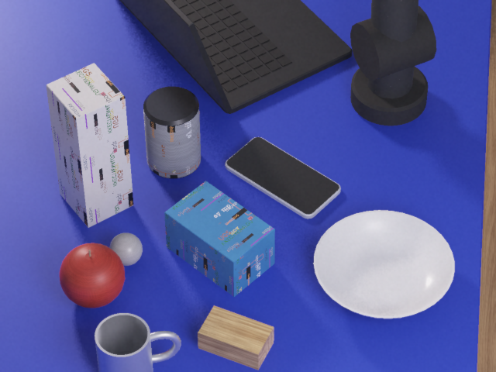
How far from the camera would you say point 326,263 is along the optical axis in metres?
2.146

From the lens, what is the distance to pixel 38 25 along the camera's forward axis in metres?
2.486

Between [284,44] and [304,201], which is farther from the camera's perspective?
[284,44]

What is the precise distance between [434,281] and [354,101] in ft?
1.096

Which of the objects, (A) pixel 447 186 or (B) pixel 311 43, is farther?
(B) pixel 311 43

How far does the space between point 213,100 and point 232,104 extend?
0.035 m

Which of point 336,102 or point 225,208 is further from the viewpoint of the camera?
point 336,102

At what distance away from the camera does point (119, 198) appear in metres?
2.213

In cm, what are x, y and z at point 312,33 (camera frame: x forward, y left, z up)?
(245.4, -9.5, 22.3)

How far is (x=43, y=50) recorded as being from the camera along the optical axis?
2.448 m

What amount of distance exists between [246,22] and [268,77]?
0.391 feet

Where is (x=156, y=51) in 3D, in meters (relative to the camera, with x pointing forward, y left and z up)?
(2.446, 0.133, 0.196)

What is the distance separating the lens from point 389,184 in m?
2.265

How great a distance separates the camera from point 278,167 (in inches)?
89.65

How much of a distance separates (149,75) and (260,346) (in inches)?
21.13

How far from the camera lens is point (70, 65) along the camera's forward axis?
2.427 m

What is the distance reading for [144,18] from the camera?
2.437m
